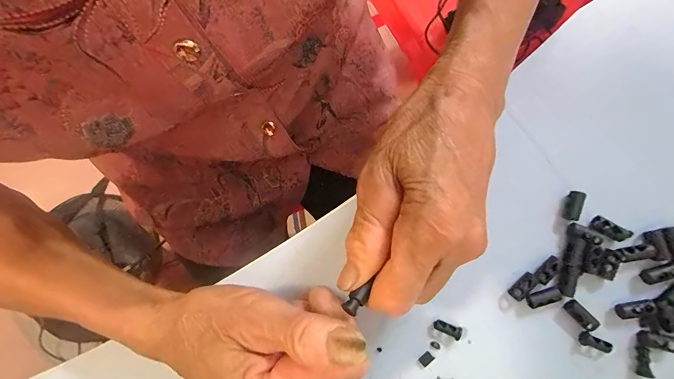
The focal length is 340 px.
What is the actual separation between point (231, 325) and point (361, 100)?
28.4cm

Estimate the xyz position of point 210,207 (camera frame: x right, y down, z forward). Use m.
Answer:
(-0.142, 0.020, 0.382)

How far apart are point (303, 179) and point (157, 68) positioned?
0.712 ft

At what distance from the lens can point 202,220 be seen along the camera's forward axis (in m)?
0.384

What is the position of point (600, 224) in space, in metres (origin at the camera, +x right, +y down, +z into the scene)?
(0.163, 0.021, 0.211)

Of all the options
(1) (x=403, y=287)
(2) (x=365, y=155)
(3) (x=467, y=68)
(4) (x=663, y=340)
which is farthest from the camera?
(2) (x=365, y=155)

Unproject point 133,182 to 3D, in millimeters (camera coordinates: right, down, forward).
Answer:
(-223, -8, 374)

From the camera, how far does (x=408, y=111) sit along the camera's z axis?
169mm

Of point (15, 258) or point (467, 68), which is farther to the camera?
point (15, 258)

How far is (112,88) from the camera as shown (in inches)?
7.61

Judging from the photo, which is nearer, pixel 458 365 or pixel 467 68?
pixel 467 68

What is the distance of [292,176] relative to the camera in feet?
1.249

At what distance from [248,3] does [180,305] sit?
16.6 cm

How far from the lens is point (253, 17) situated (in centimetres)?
19.5

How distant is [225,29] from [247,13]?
0.015 m

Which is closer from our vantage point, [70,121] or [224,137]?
[70,121]

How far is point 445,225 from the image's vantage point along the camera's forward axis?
5.50 inches

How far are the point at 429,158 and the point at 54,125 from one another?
207 mm

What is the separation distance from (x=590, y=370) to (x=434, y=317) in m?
0.096

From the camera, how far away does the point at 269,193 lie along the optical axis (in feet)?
1.256

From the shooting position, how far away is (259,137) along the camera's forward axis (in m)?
0.311

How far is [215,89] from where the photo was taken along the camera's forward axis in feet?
0.713

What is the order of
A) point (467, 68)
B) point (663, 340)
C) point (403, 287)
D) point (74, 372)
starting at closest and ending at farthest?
point (403, 287), point (467, 68), point (663, 340), point (74, 372)
